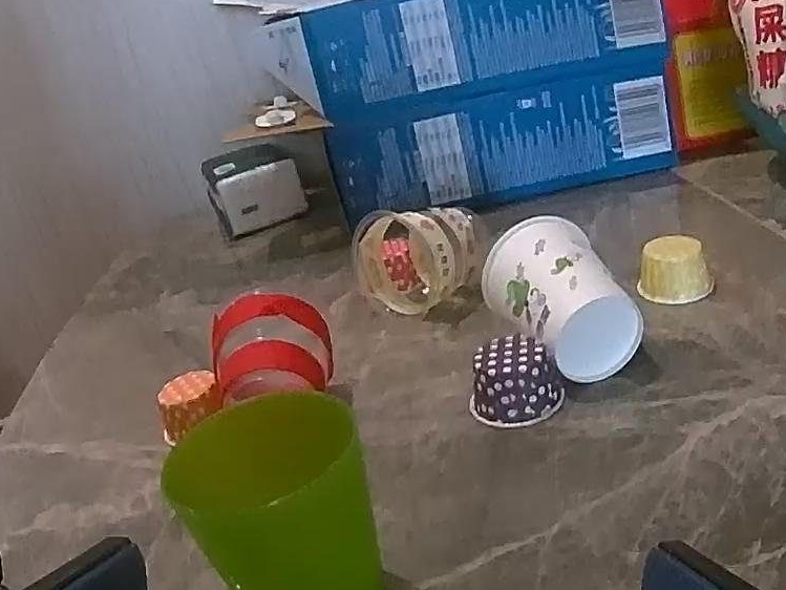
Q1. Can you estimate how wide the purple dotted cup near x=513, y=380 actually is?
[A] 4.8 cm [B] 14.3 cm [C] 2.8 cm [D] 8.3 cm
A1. [A]

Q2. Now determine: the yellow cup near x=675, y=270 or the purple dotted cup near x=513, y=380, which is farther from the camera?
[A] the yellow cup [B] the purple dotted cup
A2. [A]

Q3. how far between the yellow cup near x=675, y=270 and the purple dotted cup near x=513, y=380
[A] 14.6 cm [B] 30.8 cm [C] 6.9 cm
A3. [A]

